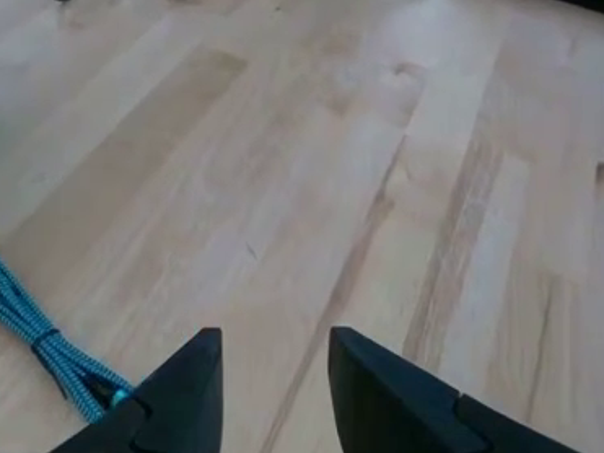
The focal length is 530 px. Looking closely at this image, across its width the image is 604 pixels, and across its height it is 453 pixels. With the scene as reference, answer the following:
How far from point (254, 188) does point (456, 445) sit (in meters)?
0.304

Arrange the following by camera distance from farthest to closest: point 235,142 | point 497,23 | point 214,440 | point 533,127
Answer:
1. point 497,23
2. point 533,127
3. point 235,142
4. point 214,440

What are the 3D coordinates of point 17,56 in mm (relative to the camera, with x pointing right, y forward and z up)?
(-230, 402, 138)

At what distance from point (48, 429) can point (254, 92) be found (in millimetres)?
292

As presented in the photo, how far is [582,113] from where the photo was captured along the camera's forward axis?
0.483 meters

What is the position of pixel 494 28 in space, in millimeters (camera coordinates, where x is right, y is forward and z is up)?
(183, 552, 191)

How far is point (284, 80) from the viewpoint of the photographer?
1.447ft

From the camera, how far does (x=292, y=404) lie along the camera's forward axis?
266 mm

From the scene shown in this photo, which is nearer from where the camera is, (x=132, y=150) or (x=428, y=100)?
(x=132, y=150)

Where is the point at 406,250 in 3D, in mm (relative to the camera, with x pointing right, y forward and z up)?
(64, 348, -15)

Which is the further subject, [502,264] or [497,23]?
[497,23]

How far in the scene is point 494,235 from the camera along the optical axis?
1.218 feet

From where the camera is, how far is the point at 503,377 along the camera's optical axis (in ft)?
0.994

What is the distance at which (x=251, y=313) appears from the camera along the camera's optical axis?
29.6cm

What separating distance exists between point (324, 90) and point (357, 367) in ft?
1.237

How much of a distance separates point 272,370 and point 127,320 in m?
0.083

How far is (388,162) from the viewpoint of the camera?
1.310ft

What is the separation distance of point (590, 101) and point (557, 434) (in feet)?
1.047

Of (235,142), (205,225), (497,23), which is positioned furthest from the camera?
(497,23)

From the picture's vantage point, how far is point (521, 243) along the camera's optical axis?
14.63 inches

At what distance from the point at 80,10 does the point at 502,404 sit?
17.73 inches

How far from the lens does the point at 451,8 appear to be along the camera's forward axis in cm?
56.3

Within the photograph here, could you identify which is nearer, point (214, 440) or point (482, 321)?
point (214, 440)
